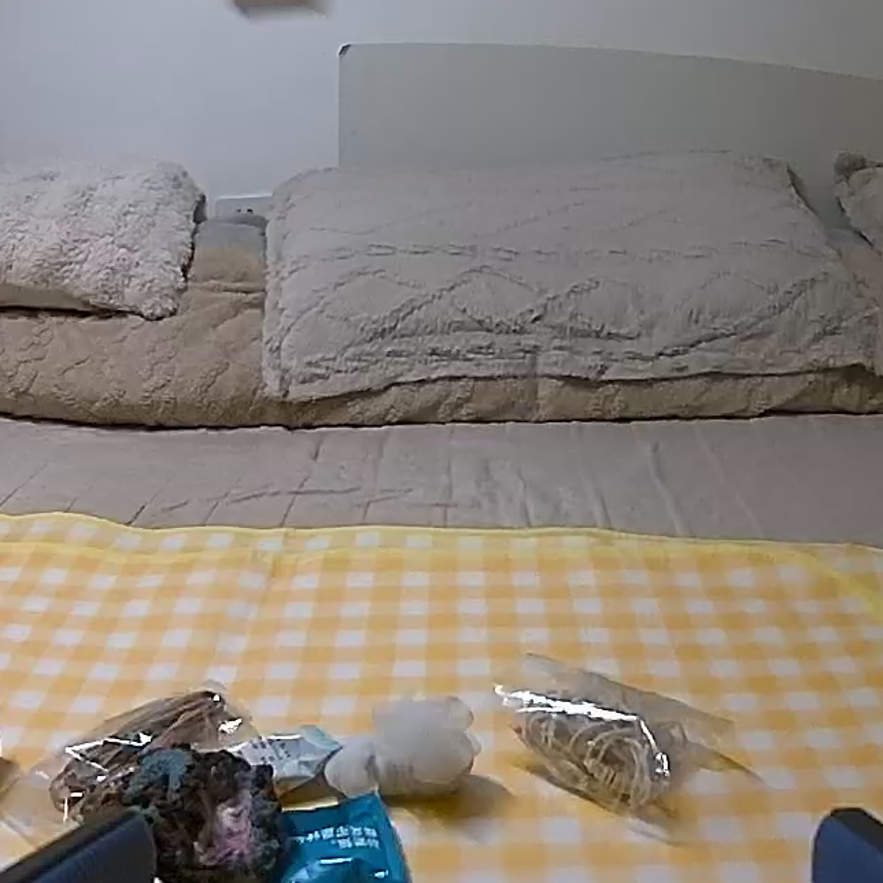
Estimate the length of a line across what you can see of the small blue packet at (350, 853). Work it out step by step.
Actual size ~ 5.5 cm
Opposite edges: (279, 866), (400, 845)
Size in the image = sqrt((400 - 279)**2 + (866 - 845)**2) = 123 px
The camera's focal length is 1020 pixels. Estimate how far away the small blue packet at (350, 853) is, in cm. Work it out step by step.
Distance = focal length * actual size / size in the image = 1020 * 5.5 / 123 = 45.6 cm
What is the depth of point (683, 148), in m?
1.333
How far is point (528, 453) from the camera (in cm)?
96.5
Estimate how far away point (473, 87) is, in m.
1.286
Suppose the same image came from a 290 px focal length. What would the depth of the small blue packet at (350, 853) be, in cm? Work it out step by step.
Distance = focal length * actual size / size in the image = 290 * 5.5 / 123 = 13.0 cm
